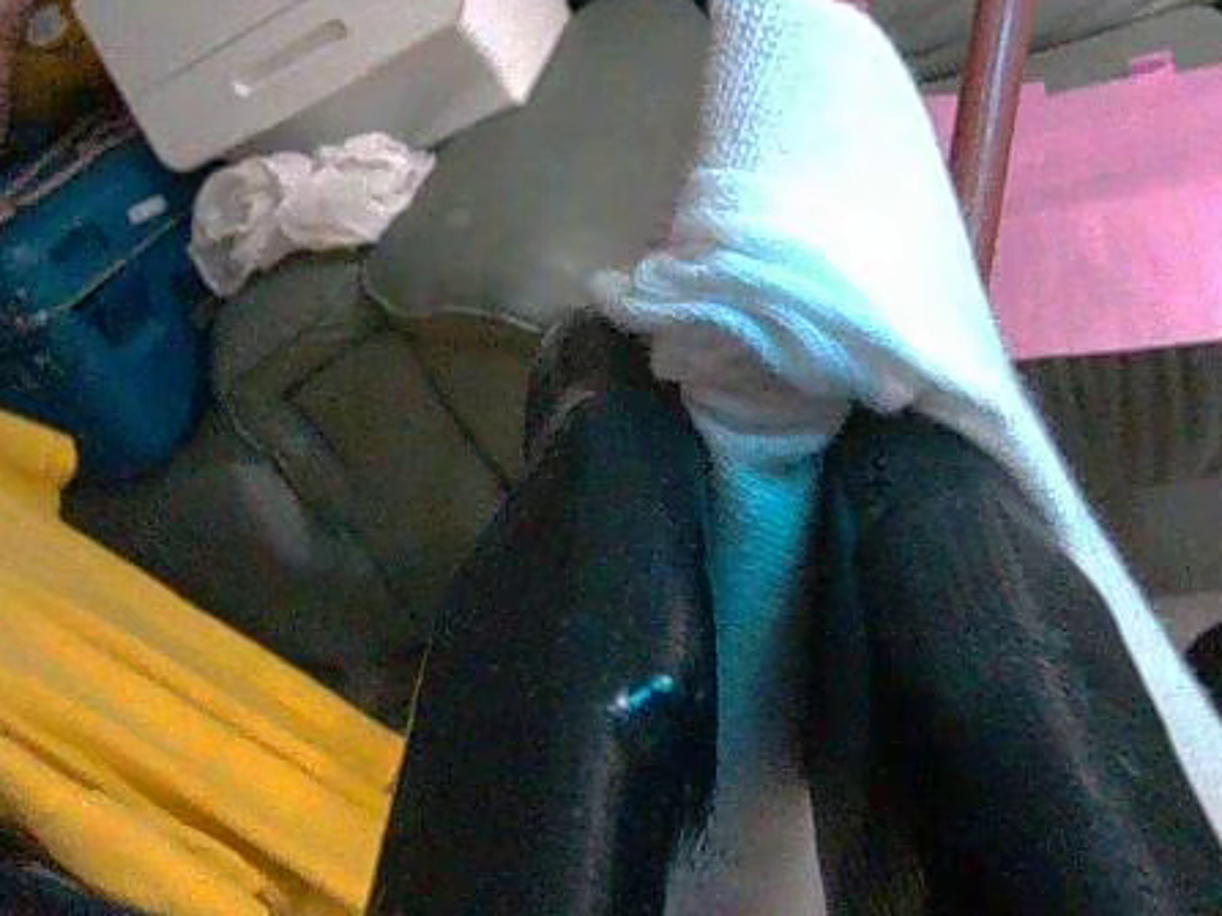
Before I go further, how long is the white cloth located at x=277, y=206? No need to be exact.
My estimate is 0.24 meters.
